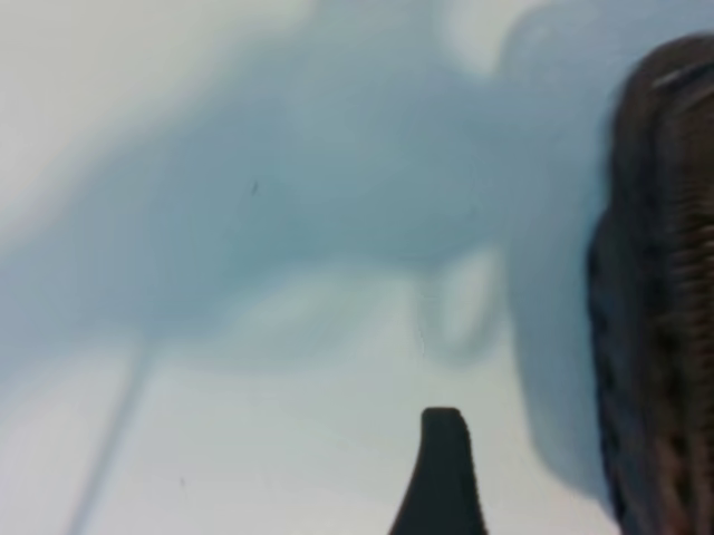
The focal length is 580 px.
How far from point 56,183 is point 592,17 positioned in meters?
0.186

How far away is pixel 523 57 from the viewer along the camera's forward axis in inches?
7.62

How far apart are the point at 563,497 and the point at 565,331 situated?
2.32 inches

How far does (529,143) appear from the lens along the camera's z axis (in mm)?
193

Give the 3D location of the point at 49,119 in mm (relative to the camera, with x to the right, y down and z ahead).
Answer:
(-102, -43, 188)

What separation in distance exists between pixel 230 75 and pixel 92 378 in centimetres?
11.1

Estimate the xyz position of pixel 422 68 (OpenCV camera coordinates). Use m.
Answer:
(0.019, -0.061, 0.190)

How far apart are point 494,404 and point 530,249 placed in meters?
0.055

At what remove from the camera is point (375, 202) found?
0.639 ft

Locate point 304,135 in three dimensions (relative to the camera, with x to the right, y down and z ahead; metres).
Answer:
(-0.020, -0.039, 0.192)

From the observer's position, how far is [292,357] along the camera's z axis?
0.197 metres

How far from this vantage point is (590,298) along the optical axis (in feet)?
0.662

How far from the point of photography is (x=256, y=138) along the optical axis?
192 mm

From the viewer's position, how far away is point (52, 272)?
0.192 metres

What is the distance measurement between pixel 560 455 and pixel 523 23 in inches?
5.85

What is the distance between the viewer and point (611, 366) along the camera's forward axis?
200 mm

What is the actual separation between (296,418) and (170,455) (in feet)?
0.145

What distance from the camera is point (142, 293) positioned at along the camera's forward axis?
193 mm
